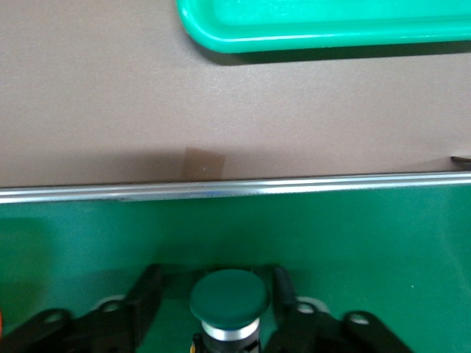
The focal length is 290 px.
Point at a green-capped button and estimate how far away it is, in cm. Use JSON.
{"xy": [229, 298], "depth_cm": 13.1}
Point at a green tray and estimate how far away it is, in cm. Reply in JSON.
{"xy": [226, 26], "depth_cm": 18.3}
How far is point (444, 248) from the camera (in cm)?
15.5
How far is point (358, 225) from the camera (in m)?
0.149
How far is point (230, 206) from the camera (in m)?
0.143
